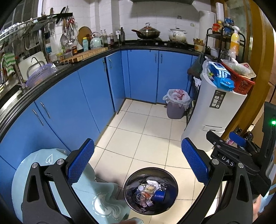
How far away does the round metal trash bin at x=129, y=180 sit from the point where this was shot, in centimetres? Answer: Around 37.8 centimetres
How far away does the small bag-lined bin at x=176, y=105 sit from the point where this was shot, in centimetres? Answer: Around 111.7 centimetres
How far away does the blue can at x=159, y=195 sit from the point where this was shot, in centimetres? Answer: Around 42.9 centimetres
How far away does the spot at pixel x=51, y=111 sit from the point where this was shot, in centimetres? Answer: Around 47.0 centimetres
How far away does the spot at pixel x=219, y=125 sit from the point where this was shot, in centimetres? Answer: Around 63.7 centimetres
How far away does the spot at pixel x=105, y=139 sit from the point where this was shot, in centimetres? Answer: Around 106.2 centimetres
